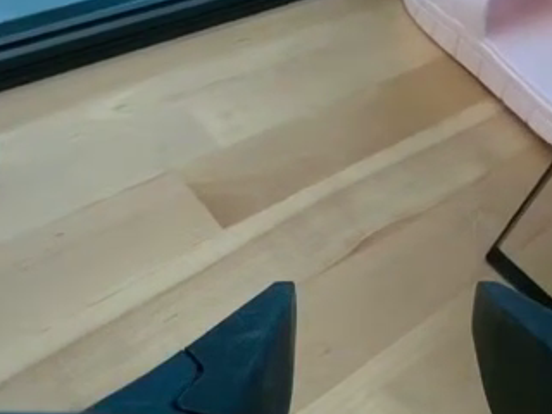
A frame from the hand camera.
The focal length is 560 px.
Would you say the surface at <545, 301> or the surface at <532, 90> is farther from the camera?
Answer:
surface at <532, 90>
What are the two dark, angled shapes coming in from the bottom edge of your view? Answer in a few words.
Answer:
Your gripper's fingers
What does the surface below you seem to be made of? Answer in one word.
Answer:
Wood
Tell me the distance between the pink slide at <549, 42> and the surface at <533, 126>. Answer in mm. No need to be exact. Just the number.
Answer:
75
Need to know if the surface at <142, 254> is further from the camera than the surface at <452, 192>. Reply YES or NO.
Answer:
NO
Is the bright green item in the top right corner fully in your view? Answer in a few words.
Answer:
No, and it's pale pink, not green
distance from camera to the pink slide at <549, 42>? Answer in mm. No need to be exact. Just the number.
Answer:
382
